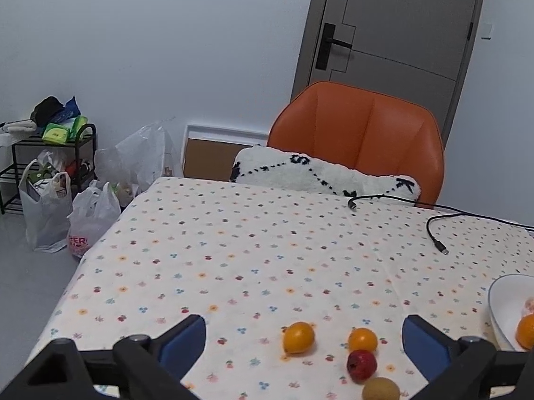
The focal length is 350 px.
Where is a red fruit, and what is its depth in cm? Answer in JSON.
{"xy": [361, 365], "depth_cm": 25.3}
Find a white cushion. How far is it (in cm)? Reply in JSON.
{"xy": [323, 173], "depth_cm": 86.4}
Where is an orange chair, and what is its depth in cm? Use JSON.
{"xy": [359, 139], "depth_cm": 95.1}
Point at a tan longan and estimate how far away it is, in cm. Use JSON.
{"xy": [380, 394], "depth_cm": 22.9}
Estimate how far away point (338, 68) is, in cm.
157.3
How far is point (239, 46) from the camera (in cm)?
147.1
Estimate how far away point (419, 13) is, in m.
1.448
